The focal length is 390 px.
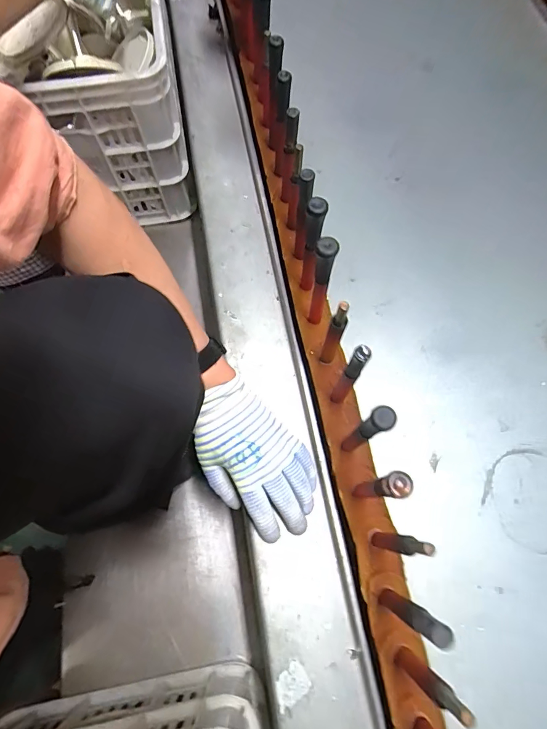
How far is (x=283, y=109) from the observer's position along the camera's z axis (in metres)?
0.479

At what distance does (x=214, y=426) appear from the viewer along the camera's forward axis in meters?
0.417

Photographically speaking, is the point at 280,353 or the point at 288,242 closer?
the point at 280,353

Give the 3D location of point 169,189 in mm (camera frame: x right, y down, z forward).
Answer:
(-199, -333, 734)

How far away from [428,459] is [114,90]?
2.121 ft

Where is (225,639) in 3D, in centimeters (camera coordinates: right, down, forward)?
(-6.6, 38.2, 53.6)

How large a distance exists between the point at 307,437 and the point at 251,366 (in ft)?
0.377

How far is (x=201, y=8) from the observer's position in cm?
78.8

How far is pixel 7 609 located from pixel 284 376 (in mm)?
359

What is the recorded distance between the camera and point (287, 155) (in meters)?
0.499

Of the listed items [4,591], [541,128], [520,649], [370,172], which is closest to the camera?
[4,591]

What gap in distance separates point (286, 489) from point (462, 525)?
0.207m

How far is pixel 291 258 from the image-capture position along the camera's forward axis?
1.735ft

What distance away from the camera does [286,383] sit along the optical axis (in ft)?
1.593

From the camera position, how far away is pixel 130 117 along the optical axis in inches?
22.69

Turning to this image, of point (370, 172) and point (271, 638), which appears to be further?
point (370, 172)

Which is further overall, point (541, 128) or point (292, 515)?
point (541, 128)

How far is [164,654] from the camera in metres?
0.530

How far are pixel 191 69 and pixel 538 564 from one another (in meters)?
0.887

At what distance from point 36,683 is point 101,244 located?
630 mm

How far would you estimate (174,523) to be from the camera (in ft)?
1.925

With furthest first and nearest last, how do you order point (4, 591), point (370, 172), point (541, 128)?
1. point (370, 172)
2. point (541, 128)
3. point (4, 591)

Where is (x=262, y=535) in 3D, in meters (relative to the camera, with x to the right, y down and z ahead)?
(-0.011, 0.180, 0.404)
